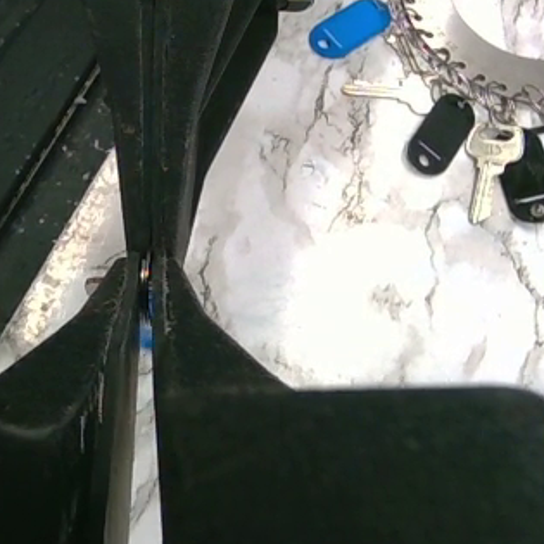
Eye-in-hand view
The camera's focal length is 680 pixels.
Treated as a south-up map, would the blue-capped key @ (347, 30) lie to the south of the black key @ (448, 125)?

yes

From the viewpoint of someone facing the lens, which side is the black key @ (448, 125) on when compared to the blue-capped key @ (347, 30), left or right?

left

Horizontally speaking, is the black key @ (448, 125) between the blue-capped key @ (347, 30) and the left edge of the image?

no

